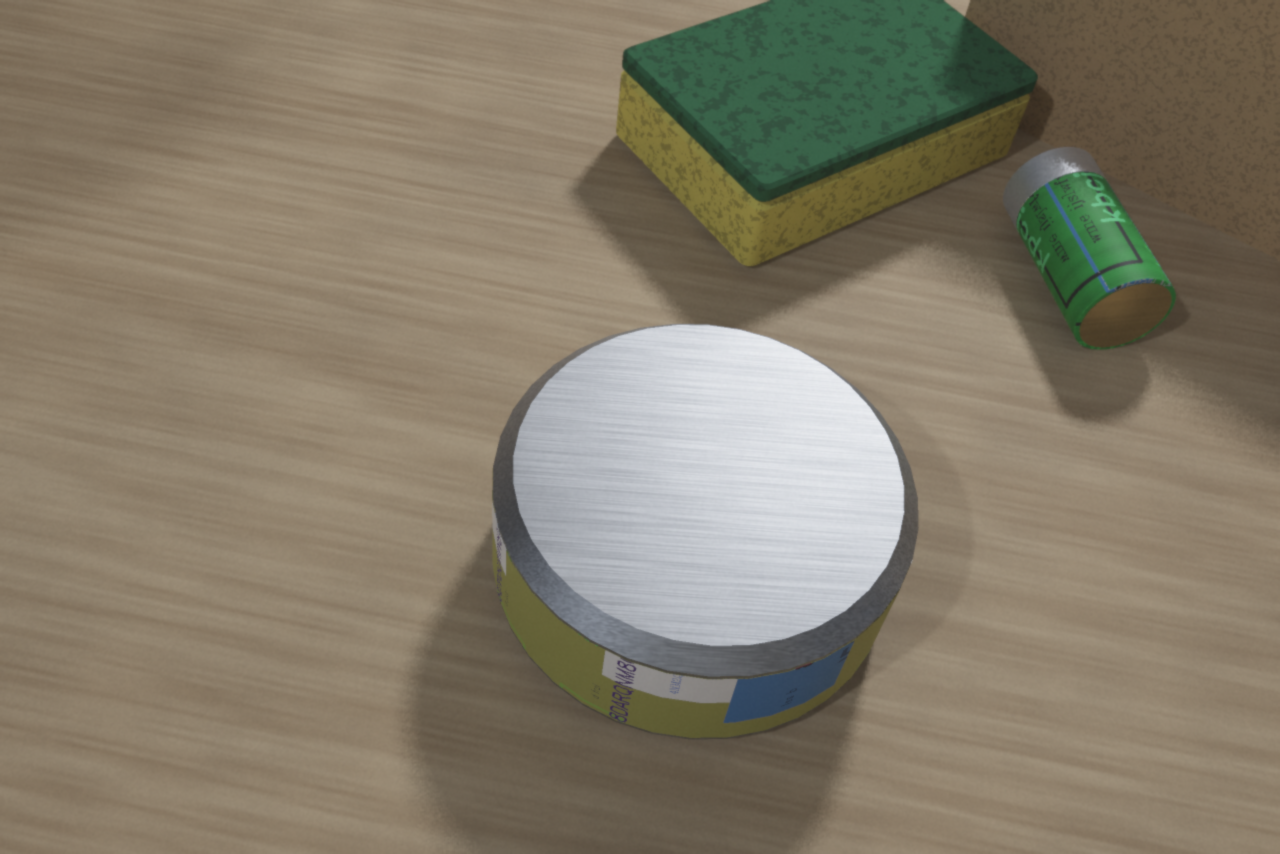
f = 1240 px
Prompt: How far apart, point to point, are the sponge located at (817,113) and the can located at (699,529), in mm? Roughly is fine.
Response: I'd say 140 millimeters.

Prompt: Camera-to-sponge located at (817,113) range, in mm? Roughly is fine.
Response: The sponge located at (817,113) sits about 325 millimeters away.

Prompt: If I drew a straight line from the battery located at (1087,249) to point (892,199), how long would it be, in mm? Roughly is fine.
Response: Around 57 millimeters.

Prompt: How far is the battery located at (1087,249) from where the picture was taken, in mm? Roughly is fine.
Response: Close to 311 millimeters.

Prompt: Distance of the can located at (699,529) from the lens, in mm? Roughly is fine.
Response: Looks like 235 millimeters.

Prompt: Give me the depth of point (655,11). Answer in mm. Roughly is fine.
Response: It's about 398 millimeters away.

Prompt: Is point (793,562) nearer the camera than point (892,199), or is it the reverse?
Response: Pretty sure it's point (793,562).

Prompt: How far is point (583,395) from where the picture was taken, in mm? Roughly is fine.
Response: Maybe 253 millimeters.

